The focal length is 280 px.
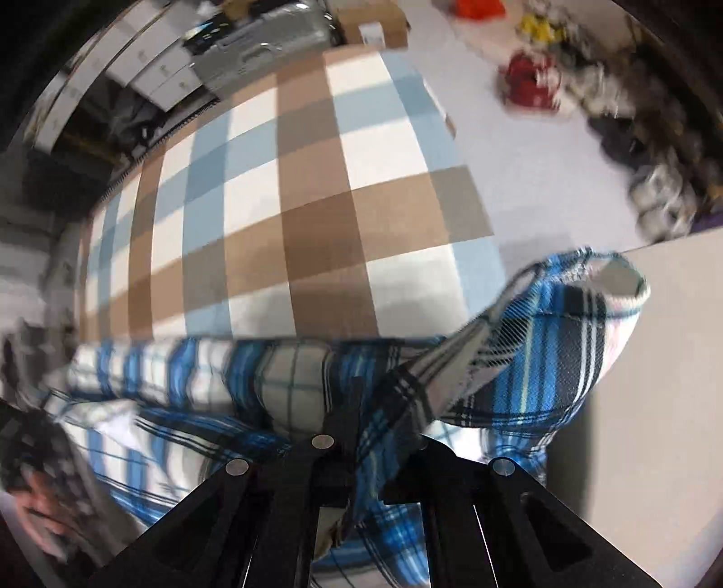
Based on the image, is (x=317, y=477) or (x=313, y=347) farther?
(x=313, y=347)

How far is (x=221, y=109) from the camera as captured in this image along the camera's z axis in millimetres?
292

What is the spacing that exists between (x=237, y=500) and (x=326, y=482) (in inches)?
0.97

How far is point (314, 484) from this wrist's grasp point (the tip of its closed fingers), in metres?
0.068

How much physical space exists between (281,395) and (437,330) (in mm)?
121

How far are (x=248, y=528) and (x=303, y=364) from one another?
0.449 feet

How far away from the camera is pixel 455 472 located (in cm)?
6.3

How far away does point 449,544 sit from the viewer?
40mm

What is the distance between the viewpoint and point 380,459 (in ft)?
0.252

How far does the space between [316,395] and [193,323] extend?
0.178m

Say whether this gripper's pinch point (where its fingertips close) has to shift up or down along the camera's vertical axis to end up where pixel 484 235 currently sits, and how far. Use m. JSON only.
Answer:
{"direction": "up", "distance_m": 0.099}

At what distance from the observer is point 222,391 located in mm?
206

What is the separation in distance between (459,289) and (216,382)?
0.214 meters

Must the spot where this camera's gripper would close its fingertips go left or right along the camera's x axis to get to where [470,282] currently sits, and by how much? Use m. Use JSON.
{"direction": "right", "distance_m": 0.073}

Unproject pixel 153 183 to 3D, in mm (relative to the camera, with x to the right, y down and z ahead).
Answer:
(-352, -209, 308)

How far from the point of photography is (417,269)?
0.211 m

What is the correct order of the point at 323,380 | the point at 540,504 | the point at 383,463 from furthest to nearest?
the point at 323,380 → the point at 383,463 → the point at 540,504

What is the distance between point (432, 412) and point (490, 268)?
0.153 m

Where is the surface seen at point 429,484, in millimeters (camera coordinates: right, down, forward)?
(15, 43, 61)

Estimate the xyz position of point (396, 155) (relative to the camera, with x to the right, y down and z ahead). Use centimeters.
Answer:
(2.2, -14.4, 22.5)

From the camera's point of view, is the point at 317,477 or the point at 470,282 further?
the point at 470,282

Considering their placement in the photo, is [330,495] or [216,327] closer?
[330,495]

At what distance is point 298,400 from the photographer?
179mm

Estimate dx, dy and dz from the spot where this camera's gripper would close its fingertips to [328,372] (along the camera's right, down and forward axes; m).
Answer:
(-0.030, 0.001, 0.048)

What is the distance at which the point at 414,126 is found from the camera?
0.731 feet

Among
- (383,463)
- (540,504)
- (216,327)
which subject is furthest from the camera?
(216,327)

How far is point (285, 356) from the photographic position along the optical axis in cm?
19.0
